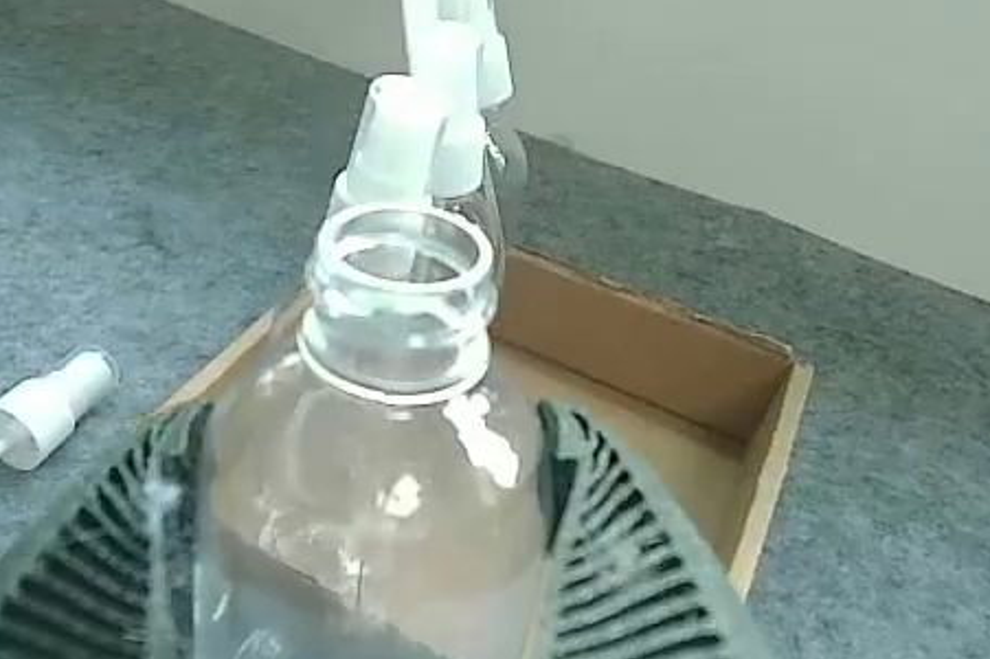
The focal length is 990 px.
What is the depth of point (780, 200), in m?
0.46
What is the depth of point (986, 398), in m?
0.38
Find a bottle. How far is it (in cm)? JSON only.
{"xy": [374, 523], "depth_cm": 10.4}
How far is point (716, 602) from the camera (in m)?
0.09
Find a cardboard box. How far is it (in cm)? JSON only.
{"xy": [705, 396], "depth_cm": 33.6}
